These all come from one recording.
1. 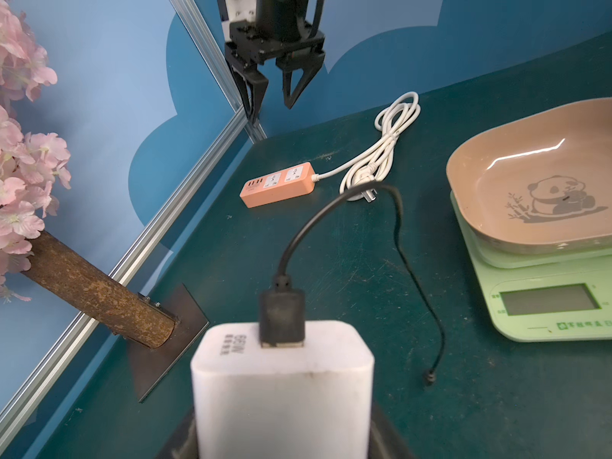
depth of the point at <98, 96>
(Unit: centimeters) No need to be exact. 44
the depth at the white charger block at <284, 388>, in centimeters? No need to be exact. 6
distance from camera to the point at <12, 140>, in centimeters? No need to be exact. 23
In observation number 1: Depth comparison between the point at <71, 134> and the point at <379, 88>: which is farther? point at <379, 88>
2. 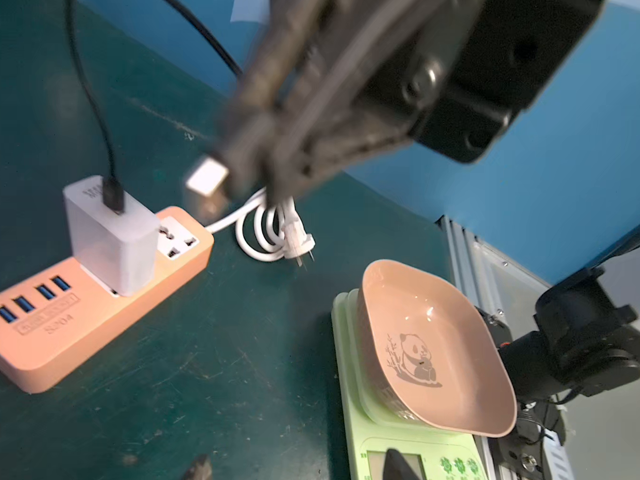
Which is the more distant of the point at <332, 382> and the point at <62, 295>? point at <332, 382>
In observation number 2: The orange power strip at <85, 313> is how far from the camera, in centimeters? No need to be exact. 18
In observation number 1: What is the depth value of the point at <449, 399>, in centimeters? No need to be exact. 21
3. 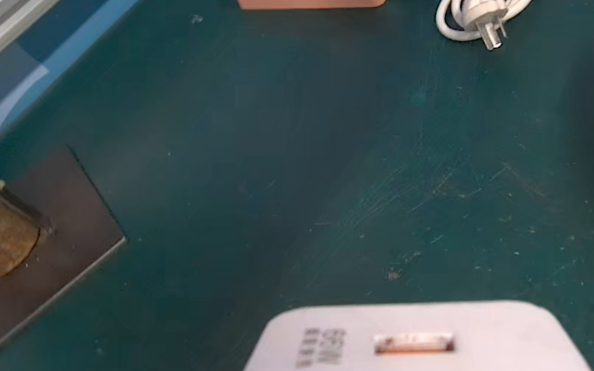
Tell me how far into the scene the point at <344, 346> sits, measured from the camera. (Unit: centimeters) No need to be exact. 8
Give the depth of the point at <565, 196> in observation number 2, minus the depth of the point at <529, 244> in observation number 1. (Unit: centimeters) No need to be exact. 35
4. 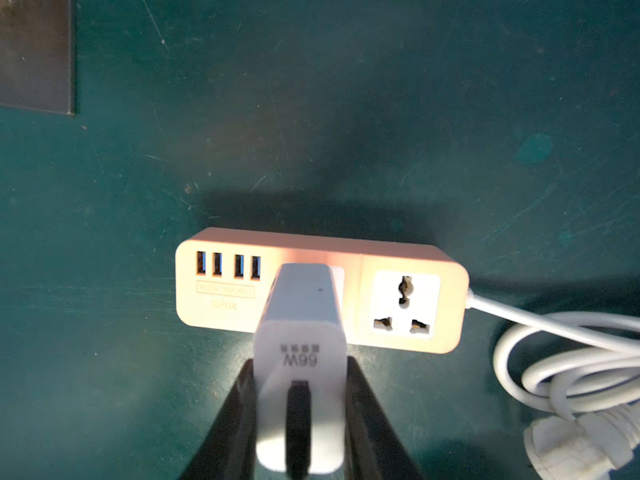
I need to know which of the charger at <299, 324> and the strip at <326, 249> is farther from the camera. strip
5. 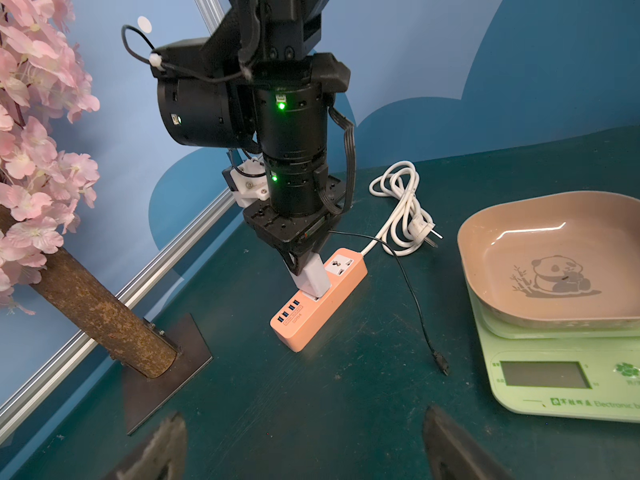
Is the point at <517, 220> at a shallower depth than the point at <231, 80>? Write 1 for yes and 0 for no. 0
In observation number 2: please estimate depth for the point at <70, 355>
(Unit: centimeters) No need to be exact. 17
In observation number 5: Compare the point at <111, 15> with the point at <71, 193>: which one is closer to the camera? point at <71, 193>
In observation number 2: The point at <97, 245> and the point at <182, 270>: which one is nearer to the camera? point at <97, 245>
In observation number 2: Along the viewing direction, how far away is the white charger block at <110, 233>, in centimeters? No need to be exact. 17
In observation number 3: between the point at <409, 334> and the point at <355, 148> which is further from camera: point at <355, 148>
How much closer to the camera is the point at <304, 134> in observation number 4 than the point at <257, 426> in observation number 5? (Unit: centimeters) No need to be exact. 12
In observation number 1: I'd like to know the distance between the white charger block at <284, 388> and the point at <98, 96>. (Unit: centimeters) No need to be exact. 59
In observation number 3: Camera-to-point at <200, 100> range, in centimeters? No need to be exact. 44
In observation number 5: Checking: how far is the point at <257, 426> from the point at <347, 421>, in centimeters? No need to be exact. 10
